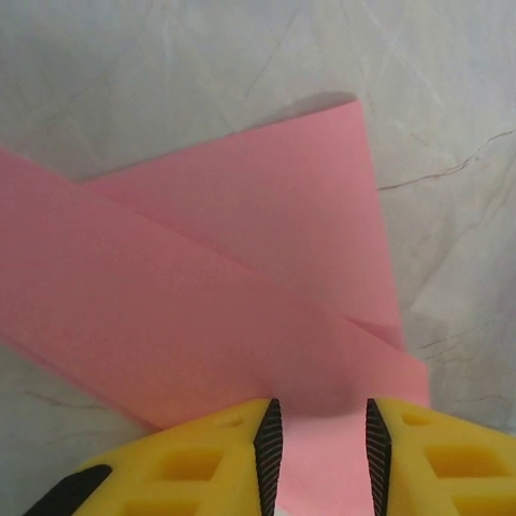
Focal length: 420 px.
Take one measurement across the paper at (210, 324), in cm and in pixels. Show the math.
True size ~ 7.9 cm
Opposite edges: (15, 346), (394, 305)
Size in the image = sqrt((394 - 15)**2 + (346 - 305)**2) = 381 px
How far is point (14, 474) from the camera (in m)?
0.066
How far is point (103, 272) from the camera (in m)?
0.066
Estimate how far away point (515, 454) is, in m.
0.065
